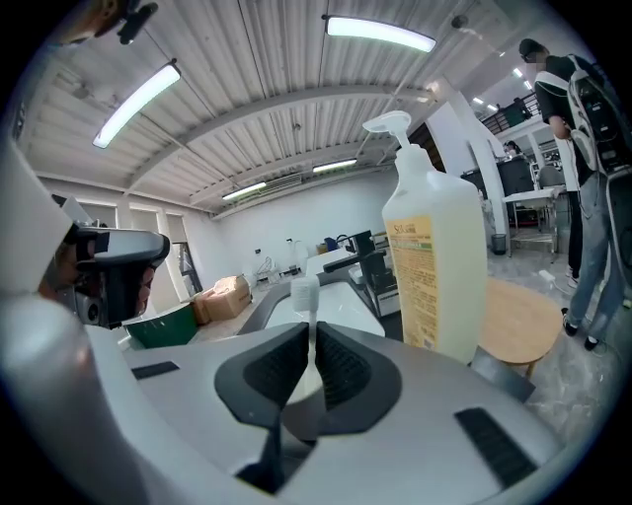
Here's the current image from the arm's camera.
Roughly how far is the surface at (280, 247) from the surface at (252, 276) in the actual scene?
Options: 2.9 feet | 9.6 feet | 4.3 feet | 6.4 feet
4.3 feet
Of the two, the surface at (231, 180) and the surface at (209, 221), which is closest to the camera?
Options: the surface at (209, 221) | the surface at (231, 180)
the surface at (231, 180)
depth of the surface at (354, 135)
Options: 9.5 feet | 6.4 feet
9.5 feet
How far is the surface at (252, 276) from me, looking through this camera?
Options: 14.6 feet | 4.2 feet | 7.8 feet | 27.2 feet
14.6 feet
